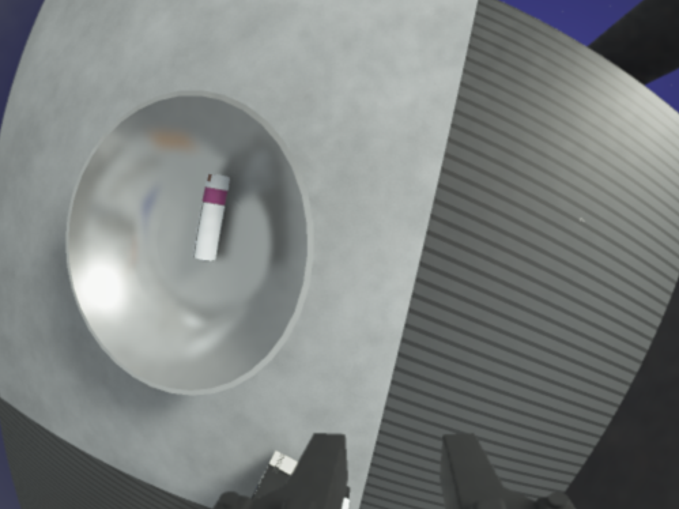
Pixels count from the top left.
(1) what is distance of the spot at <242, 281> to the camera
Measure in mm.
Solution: 221
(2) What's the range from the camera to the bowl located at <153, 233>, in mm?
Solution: 228
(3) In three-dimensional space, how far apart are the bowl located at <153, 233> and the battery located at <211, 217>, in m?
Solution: 0.056
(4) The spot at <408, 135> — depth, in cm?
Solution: 20.7
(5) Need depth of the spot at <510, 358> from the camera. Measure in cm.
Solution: 20.7
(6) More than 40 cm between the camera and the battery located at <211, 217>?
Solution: Nope.
